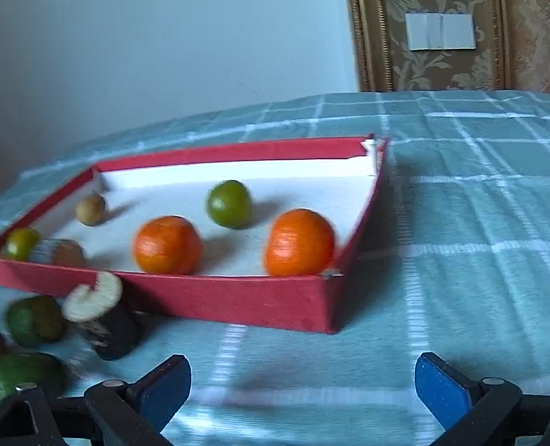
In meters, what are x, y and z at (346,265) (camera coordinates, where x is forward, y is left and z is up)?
(0.191, -0.035, -0.021)

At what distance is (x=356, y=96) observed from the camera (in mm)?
634

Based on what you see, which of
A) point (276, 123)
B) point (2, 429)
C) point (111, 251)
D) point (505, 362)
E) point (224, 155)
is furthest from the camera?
point (276, 123)

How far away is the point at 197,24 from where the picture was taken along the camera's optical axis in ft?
2.73

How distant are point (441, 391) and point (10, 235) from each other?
0.37 m

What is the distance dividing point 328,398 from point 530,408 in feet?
0.30

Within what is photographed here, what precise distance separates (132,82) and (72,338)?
2.674ft

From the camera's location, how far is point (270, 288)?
17.6 centimetres

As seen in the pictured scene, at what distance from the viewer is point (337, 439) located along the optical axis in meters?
0.13

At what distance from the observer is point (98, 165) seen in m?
0.43

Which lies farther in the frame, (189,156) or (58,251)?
(189,156)

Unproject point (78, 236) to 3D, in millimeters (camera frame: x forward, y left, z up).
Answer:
(335, 182, -9)

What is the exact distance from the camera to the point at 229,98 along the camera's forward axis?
36.15 inches

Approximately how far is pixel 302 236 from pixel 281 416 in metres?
0.09

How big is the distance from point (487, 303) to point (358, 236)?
77 millimetres

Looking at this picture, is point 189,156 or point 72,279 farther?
point 189,156

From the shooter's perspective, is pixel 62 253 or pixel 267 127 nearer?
pixel 62 253

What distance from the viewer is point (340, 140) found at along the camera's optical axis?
32.9cm

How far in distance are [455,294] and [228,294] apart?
0.378 ft

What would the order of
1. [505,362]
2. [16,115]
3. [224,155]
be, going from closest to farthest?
[505,362] → [224,155] → [16,115]

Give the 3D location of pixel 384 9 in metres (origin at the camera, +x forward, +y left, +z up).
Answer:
(0.767, -0.231, 0.481)

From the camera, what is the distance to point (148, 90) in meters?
0.89

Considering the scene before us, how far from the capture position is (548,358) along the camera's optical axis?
0.14 metres
